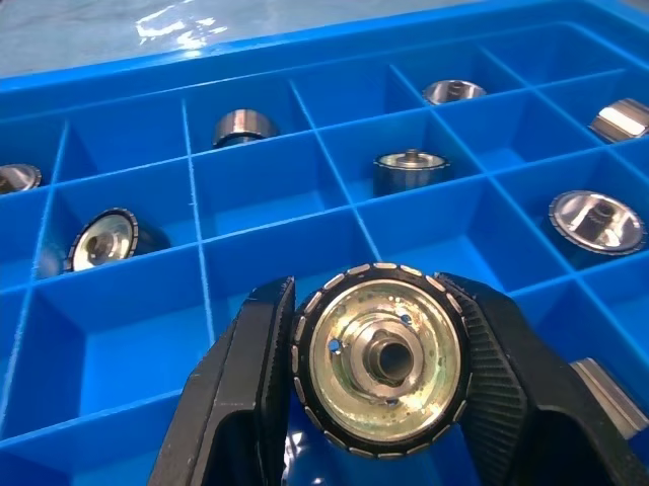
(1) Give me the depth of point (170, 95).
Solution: About 179 mm
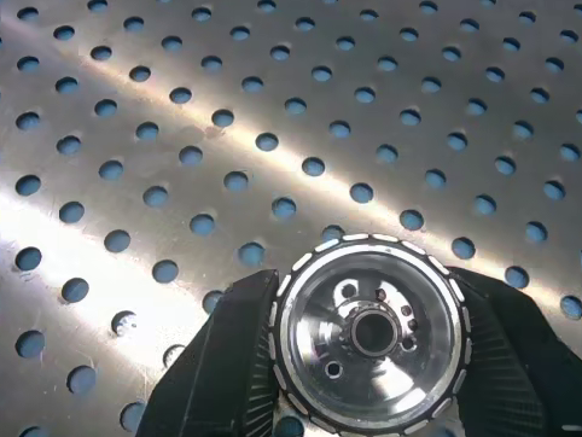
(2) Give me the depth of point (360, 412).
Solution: About 83 mm
